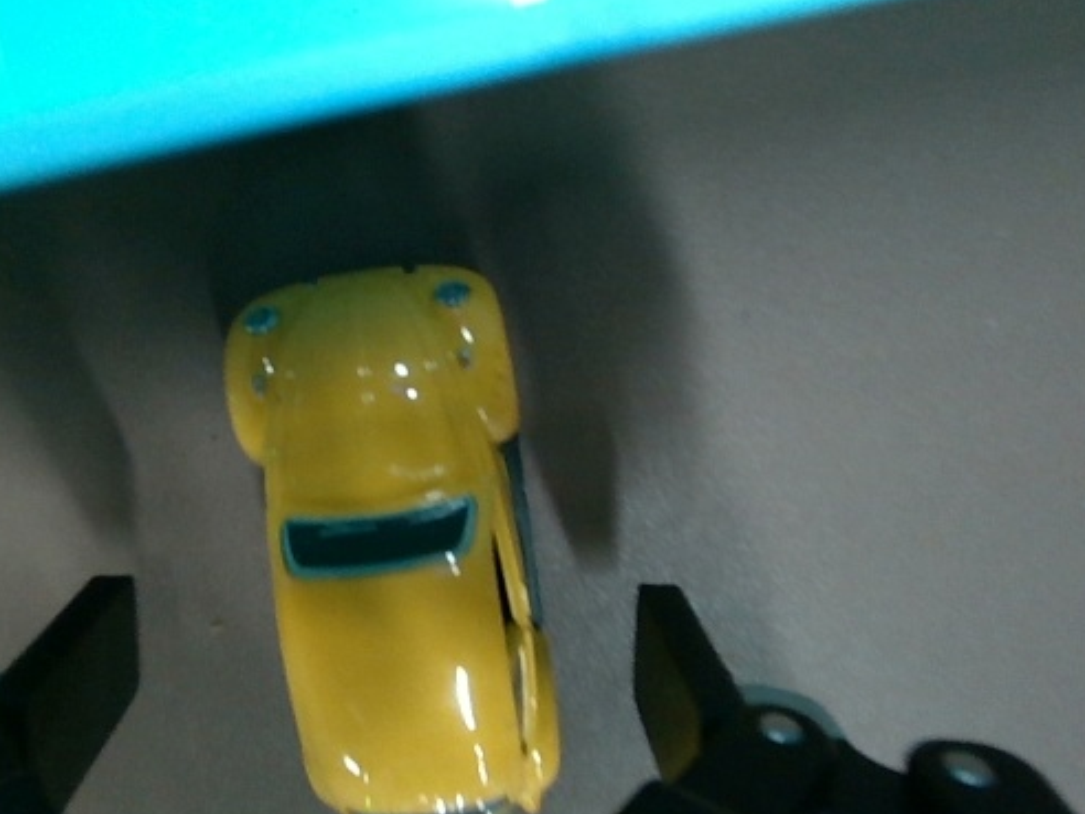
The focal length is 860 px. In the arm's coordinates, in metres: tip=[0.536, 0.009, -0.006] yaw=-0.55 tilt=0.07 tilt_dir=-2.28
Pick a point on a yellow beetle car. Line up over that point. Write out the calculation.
Yellow beetle car: pixel (393, 532)
Where the gripper would land: (387, 632)
Gap right in the picture ≈ 0.004 m
Gap up in the picture ≈ 0.033 m
Picture right, in the arm's axes = (cos(yaw), sin(yaw)) = (cos(-0.55), sin(-0.55)) = (0.853, -0.523)
Picture up, in the arm's axes = (-sin(yaw), cos(yaw)) = (0.523, 0.853)
Move = gap right × picture right + gap up × picture up = 0.004 × (0.853, -0.523) + 0.033 × (0.523, 0.853) = (0.021, 0.026) m
Target = tip + move = (0.536, 0.009) + (0.021, 0.026) = (0.557, 0.035) m
Length of the move = √(0.021² + 0.026²) = 0.033 m
Lined up before moving (within 0.02 m)? 0.033 ≥ 0.02, so no
